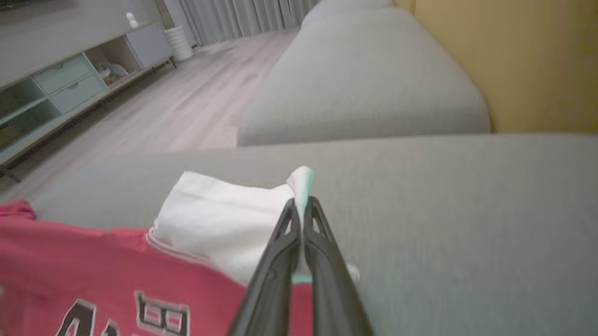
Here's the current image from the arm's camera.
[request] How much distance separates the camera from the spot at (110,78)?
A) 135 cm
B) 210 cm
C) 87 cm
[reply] B
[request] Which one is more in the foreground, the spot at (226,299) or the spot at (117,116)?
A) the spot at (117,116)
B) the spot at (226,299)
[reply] B
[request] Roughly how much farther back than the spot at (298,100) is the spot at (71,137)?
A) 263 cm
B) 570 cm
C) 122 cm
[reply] C
